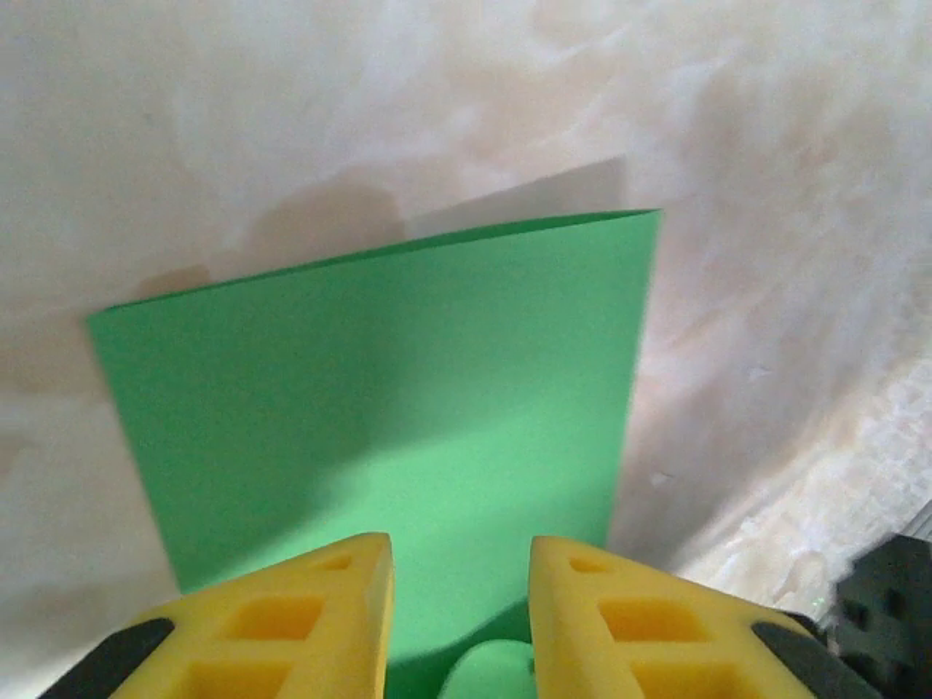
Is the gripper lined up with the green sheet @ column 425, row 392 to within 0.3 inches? no
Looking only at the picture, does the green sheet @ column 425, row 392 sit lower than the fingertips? no
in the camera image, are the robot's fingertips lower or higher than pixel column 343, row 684 higher
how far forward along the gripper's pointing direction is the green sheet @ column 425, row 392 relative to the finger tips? 1.0 inches
